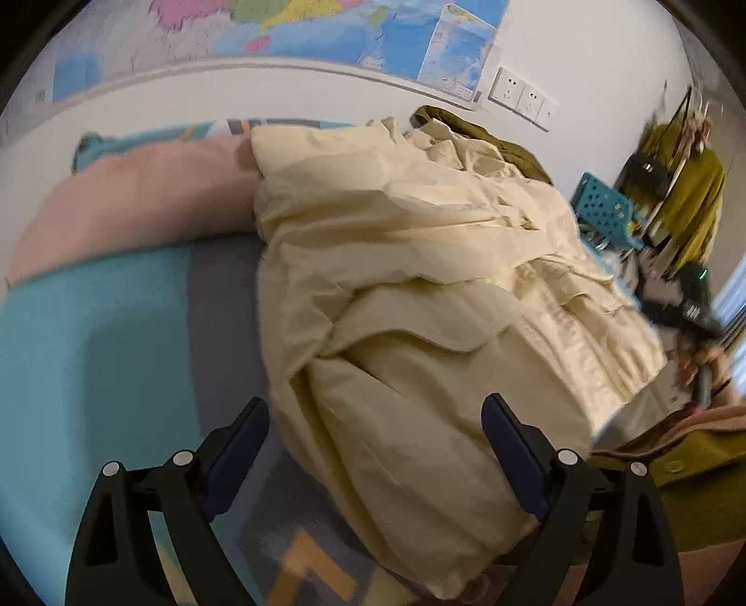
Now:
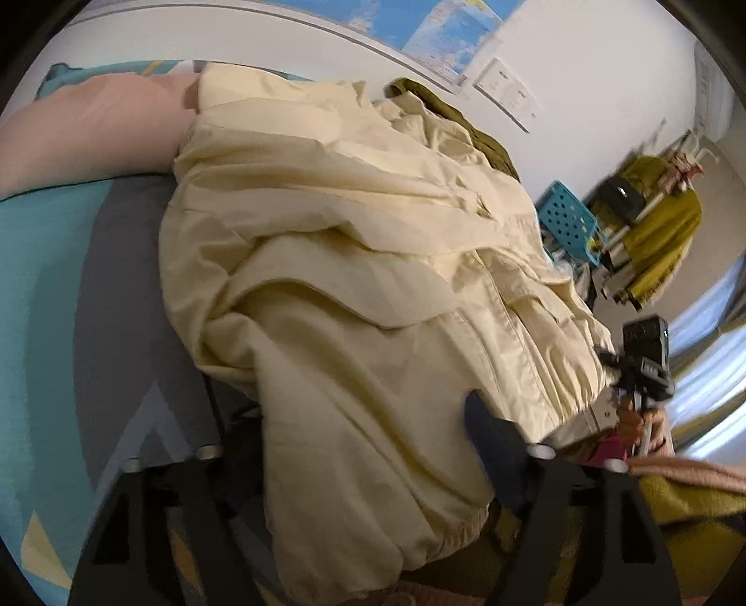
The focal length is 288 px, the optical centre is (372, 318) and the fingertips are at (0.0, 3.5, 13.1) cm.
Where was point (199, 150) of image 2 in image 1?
[284, 216]
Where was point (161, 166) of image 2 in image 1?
[237, 226]
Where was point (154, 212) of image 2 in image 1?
[245, 270]
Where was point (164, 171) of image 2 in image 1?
[239, 230]
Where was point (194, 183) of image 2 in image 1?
[289, 245]
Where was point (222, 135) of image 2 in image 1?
[302, 201]
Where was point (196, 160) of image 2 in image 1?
[278, 220]
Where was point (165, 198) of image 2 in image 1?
[253, 257]
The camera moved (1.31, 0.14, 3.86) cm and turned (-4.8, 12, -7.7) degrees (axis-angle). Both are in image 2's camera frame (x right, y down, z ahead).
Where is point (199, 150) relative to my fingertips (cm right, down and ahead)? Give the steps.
Match in image 1: (284, 216)
Lens distortion: too large to triangulate
Depth: about 11.6 cm
Right of the camera: about -9.5 cm
Down from the camera: about -9.1 cm
Offset = (right, down, depth) - fingertips = (-9.5, -9.1, 11.6) - (0.0, 3.5, 13.1) = (-9.5, -12.6, -1.5) cm
Is that point where the fingertips would close? no
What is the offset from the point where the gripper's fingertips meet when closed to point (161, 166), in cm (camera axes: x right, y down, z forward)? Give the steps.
Match in image 1: (237, 226)
Lens distortion: too large to triangulate
Depth: about 14.6 cm
Right of the camera: about -15.5 cm
Down from the camera: about -11.2 cm
Offset = (right, down, depth) - fingertips = (-15.5, -11.2, 14.6) - (0.0, 3.5, 13.1) = (-15.5, -14.7, 1.5) cm
Is that point where the fingertips would close? no
